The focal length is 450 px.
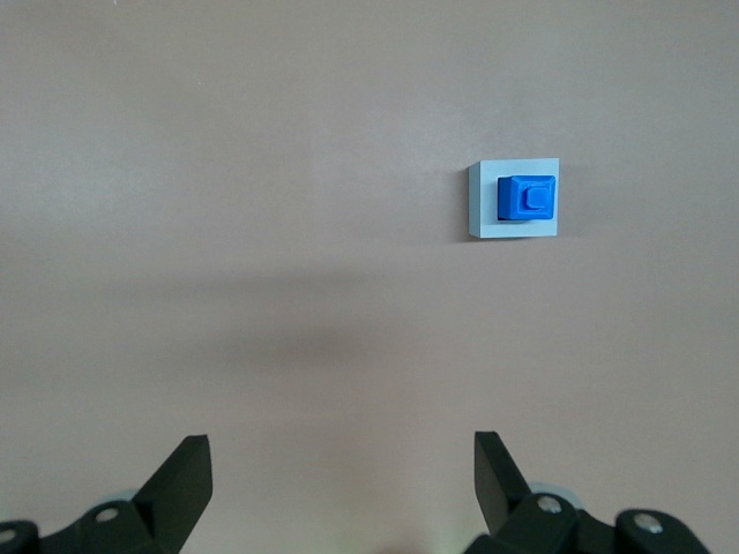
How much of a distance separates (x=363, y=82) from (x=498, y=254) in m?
0.29

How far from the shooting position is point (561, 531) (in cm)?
8.6

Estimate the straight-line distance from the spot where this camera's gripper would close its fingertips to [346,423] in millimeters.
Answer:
527

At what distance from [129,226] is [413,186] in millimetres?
400

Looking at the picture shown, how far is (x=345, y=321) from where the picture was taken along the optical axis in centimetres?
63.1

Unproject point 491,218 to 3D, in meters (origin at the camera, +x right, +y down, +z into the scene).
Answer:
(0.137, -0.070, 0.523)

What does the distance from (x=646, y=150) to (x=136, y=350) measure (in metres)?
0.76

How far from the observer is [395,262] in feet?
2.02

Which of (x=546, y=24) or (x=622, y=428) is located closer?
(x=546, y=24)

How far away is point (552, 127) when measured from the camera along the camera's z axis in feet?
1.90

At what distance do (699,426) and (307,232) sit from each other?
0.63 meters

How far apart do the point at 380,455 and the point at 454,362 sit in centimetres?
18.0

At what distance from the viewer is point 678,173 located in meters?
0.58

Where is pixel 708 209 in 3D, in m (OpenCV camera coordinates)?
(0.445, -0.091, 0.588)

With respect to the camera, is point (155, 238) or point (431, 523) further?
point (431, 523)

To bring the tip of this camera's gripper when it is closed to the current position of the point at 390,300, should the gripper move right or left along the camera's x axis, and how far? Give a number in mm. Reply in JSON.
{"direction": "right", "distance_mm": 33}

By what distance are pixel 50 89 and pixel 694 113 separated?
0.85m

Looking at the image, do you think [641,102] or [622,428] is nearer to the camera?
[641,102]

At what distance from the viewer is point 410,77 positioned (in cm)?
57.5

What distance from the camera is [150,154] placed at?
1.979ft

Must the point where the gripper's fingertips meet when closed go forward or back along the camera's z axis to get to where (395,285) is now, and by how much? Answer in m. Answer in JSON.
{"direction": "forward", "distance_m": 0.465}

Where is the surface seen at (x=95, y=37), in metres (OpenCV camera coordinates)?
(-0.369, -0.318, 0.581)

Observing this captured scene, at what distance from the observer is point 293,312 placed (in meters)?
0.63

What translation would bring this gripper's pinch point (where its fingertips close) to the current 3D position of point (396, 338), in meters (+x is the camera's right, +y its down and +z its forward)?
(0.041, 0.033, 0.478)

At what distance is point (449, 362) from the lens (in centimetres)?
63.5
